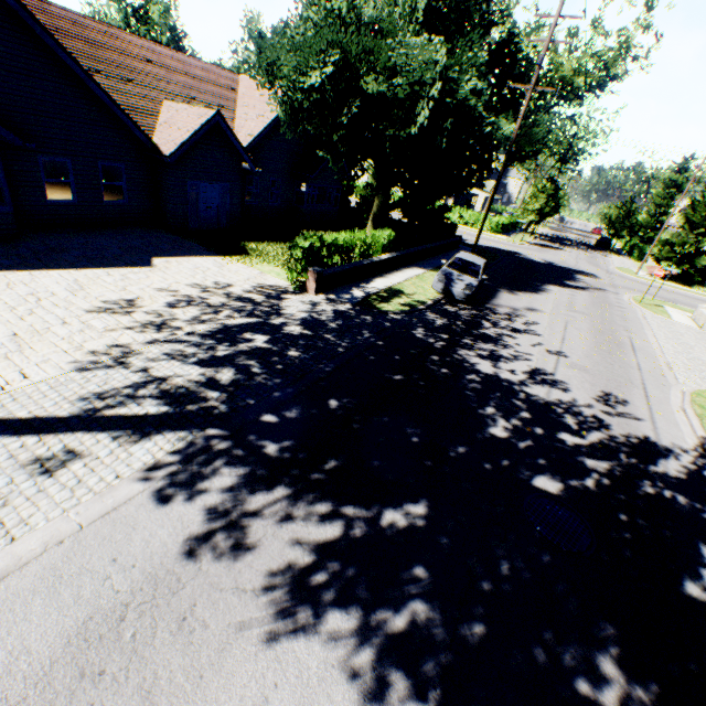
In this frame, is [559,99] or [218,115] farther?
[559,99]

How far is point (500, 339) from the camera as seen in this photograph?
13.1 m

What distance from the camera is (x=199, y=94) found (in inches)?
762

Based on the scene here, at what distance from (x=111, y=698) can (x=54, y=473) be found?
3083 mm

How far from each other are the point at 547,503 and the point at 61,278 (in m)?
13.7

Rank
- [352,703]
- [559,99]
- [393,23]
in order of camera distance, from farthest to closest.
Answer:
[559,99], [393,23], [352,703]

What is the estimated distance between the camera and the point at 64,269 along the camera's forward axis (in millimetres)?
10977

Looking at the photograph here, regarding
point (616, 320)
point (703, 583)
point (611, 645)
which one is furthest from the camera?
point (616, 320)

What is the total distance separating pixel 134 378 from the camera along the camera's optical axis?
7.14 m

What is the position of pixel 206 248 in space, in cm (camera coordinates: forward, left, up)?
(1559, 646, 461)

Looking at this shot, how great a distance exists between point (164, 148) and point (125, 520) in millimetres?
15998

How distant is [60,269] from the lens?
1091cm

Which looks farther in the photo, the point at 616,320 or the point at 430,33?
the point at 616,320

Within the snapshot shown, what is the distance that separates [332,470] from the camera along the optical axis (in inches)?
241

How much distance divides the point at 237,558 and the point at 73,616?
1691 millimetres

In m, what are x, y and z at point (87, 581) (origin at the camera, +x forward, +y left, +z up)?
(4.02, 3.02, -2.61)

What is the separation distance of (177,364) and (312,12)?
17.3 m

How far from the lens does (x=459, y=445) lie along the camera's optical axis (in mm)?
7387

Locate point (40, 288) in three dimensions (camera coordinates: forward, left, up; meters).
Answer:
(9.66, 8.56, 1.77)

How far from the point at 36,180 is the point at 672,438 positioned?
22.2 metres

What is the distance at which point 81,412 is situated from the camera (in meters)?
6.10

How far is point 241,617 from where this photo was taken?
13.2 ft

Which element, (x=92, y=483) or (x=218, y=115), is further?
(x=218, y=115)
